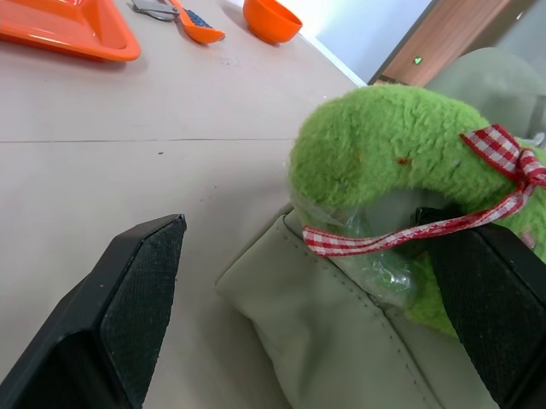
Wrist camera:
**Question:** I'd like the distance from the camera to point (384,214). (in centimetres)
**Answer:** about 9.3 centimetres

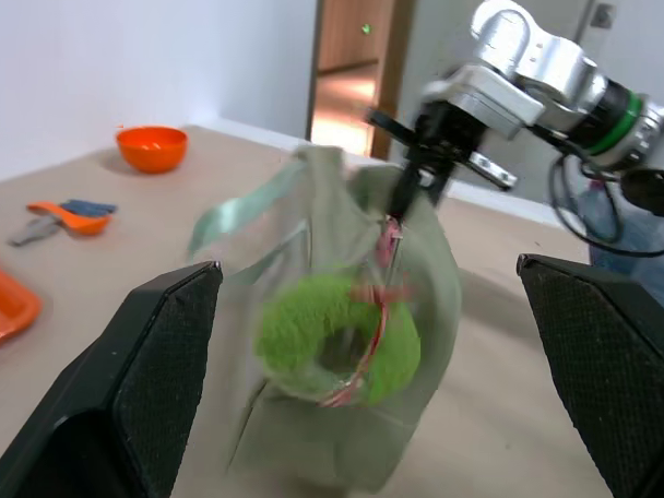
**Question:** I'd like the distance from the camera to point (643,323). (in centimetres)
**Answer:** about 6.6 centimetres

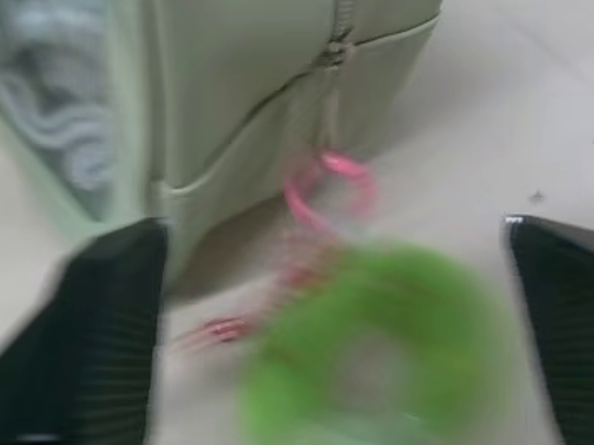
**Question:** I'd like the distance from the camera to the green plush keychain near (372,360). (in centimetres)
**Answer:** about 19.8 centimetres

